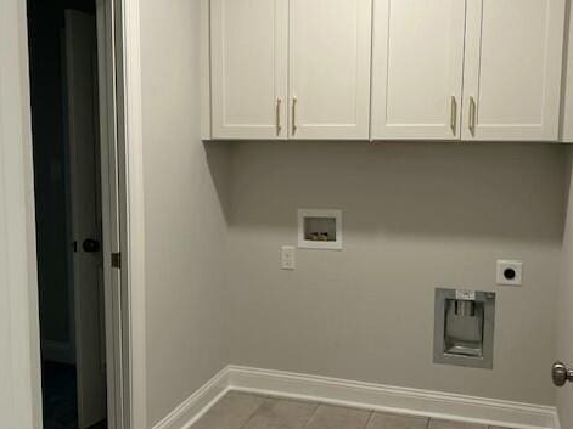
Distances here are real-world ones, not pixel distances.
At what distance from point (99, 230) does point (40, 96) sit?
51.8 inches

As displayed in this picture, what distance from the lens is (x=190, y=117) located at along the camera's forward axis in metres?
2.84

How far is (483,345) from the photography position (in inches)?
114

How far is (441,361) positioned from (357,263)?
716mm

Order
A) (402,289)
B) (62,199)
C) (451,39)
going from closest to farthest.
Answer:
(451,39) → (402,289) → (62,199)

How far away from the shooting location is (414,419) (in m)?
2.93

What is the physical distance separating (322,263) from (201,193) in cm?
79

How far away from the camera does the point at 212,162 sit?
3072 millimetres

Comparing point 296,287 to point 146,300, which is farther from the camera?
point 296,287

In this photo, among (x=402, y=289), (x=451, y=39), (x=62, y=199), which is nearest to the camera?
(x=451, y=39)

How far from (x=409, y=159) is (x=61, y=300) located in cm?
255

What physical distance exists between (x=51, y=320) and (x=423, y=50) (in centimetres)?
305

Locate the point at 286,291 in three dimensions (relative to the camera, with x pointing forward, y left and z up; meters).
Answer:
(3.22, 0.00, -0.45)

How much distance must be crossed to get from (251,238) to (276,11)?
1.29m

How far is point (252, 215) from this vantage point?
10.7ft

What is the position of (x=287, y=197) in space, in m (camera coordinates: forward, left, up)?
(3.17, -0.01, 0.10)

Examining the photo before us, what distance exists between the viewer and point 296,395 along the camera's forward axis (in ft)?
10.6

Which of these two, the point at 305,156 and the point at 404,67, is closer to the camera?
the point at 404,67

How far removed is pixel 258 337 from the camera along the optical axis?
3.31 meters

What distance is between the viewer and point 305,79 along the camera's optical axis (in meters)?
2.74

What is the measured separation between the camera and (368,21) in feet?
8.52

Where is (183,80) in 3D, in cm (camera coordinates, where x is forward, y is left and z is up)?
(276, 52, 67)
